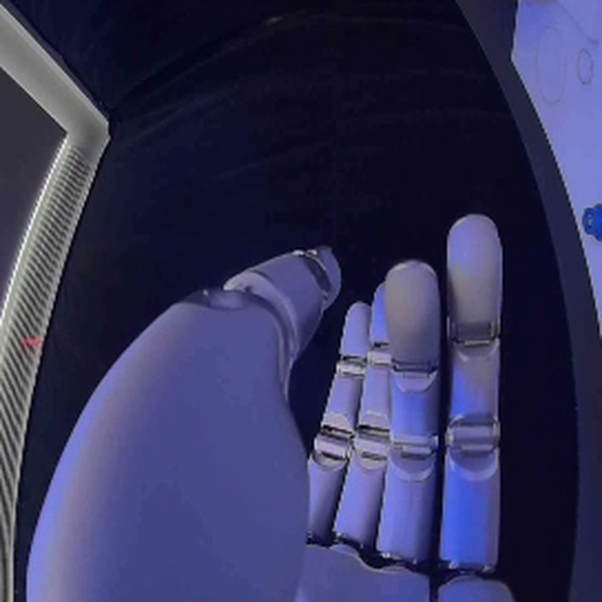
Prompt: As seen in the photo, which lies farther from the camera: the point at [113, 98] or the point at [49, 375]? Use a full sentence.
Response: Ranking the point at [113, 98] and the point at [49, 375] by depth, the farther comes out as the point at [113, 98].

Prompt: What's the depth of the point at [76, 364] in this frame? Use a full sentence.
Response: The point at [76, 364] lies at roughly 92.4 centimetres from the camera.

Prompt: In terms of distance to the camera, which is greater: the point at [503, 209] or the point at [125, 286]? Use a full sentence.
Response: Of the point at [503, 209] and the point at [125, 286], the camera is farther from the point at [125, 286].

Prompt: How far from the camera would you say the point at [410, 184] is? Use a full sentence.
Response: The camera's distance to the point at [410, 184] comes out to 72.4 centimetres.

